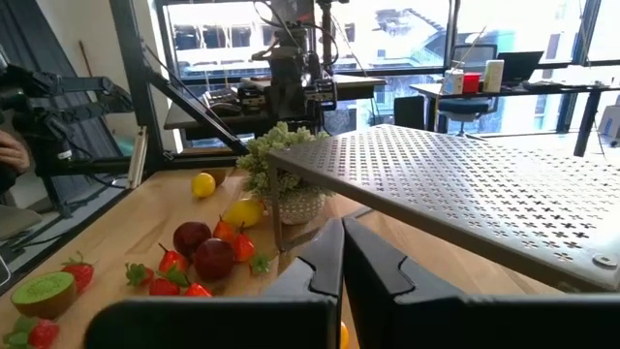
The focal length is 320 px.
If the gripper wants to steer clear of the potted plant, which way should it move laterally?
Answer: right
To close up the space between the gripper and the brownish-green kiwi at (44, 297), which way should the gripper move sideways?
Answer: left
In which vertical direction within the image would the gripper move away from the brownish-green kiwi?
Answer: up
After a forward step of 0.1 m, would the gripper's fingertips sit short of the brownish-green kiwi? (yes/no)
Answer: yes
